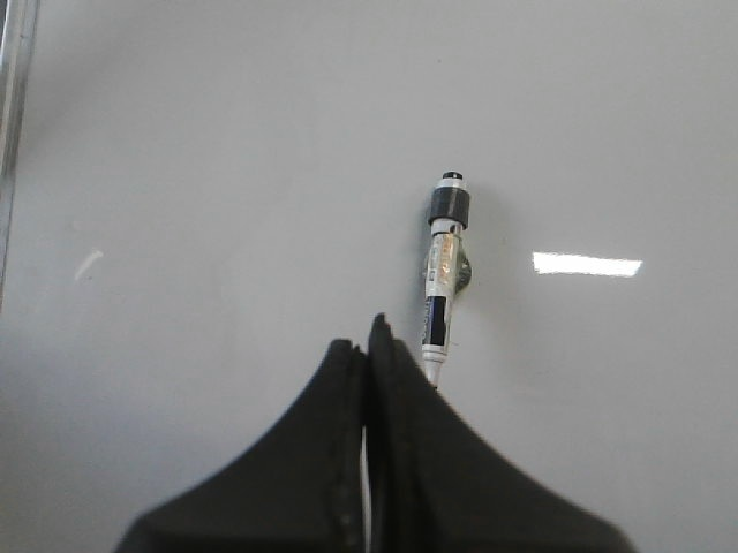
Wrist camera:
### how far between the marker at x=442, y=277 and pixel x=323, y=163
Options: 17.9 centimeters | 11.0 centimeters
11.0 centimeters

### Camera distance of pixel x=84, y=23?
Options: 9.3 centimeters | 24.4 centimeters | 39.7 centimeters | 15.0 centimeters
39.7 centimeters

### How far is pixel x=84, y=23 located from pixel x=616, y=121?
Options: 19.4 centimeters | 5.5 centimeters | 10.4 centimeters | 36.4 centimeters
36.4 centimeters

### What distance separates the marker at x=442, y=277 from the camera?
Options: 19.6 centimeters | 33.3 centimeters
33.3 centimeters

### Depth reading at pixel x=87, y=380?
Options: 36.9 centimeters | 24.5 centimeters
36.9 centimeters

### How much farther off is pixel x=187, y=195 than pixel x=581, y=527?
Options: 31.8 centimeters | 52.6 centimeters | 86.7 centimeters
31.8 centimeters

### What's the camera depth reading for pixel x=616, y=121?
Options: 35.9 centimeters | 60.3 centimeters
35.9 centimeters

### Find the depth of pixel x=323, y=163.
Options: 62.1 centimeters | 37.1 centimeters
37.1 centimeters

